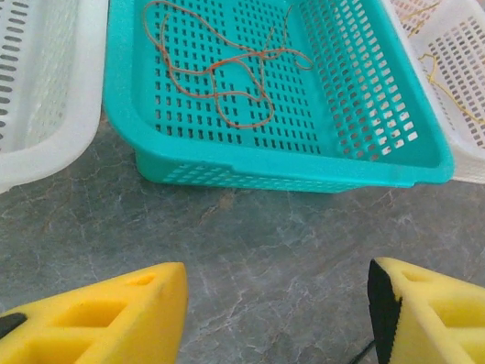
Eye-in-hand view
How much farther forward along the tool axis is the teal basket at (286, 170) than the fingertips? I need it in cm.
about 10.5 centimetres
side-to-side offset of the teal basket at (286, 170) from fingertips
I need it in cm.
0.5 centimetres to the right
